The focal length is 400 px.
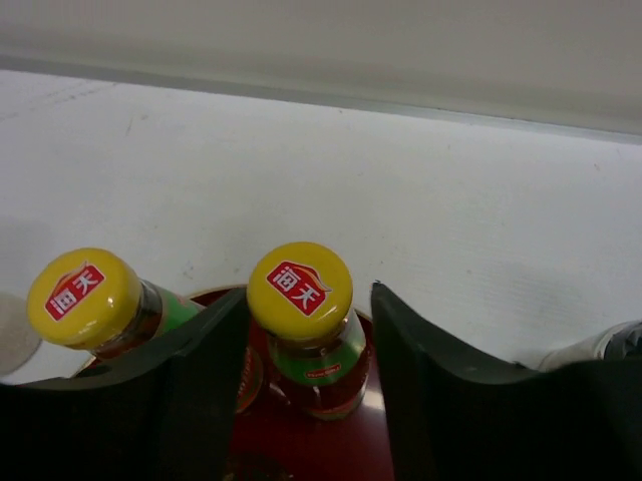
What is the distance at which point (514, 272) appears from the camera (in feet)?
1.06

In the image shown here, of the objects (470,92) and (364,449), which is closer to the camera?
(364,449)

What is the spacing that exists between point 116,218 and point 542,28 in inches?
16.13

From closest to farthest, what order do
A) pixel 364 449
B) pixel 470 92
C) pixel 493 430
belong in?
pixel 493 430, pixel 364 449, pixel 470 92

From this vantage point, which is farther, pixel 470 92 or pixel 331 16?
pixel 470 92

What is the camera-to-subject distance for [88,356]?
312 mm

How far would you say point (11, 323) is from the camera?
323mm

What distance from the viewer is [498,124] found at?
394mm

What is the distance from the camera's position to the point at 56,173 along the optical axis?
0.40 metres

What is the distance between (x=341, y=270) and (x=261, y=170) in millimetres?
280

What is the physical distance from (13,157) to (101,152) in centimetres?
9.7

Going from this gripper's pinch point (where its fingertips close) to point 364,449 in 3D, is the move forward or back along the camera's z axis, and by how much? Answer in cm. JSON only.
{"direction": "forward", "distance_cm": 11.9}

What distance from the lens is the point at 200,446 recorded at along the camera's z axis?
0.09m

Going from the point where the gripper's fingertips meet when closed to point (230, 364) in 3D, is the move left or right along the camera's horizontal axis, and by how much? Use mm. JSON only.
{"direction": "left", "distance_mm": 21}

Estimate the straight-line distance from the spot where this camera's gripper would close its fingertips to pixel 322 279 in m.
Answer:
0.03

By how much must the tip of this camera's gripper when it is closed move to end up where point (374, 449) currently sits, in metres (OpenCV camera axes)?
(0.040, 0.121, 0.119)

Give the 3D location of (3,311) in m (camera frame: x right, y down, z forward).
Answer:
(-0.273, 0.057, 0.333)

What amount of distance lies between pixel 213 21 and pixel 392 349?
1.370ft

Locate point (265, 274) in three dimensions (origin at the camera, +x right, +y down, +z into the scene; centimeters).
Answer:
(-1.8, 0.9, 12.4)

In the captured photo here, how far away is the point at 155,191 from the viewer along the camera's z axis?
0.38 metres

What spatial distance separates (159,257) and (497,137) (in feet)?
1.11

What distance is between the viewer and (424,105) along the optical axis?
1.358 feet

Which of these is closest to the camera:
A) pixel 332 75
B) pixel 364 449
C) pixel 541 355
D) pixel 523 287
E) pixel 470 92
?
pixel 364 449

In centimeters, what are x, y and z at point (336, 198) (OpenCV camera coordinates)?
(1.3, -4.2, 36.5)

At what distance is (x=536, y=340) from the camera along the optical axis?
0.30m

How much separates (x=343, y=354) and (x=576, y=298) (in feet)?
0.83

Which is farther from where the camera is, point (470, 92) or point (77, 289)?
point (470, 92)
